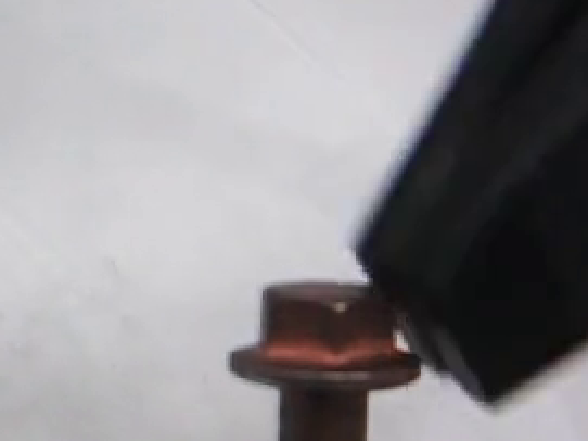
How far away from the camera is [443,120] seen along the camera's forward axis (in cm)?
10.4

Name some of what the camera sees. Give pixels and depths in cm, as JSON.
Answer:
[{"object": "copper-coloured bolt", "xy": [324, 433], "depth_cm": 10.8}]

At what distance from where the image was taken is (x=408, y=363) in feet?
0.36

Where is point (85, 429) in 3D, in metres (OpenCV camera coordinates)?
(-0.081, 0.081, 0.411)

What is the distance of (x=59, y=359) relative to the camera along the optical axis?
1.419ft

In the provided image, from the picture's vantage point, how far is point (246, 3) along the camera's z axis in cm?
82.5

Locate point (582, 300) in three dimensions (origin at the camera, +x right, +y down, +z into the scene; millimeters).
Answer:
(29, 8, 109)

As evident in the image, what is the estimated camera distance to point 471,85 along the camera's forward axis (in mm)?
104

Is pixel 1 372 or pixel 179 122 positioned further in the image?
pixel 179 122

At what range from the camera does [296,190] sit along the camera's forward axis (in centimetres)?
64.5

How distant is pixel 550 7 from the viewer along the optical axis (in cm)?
10.4

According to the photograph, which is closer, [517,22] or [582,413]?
[517,22]

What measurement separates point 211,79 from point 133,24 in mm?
60

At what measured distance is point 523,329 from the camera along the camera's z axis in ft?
0.35

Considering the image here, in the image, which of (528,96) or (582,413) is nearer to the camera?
(528,96)

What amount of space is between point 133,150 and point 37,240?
11.2 cm

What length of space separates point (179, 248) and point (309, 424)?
432mm

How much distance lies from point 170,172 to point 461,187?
1.620ft
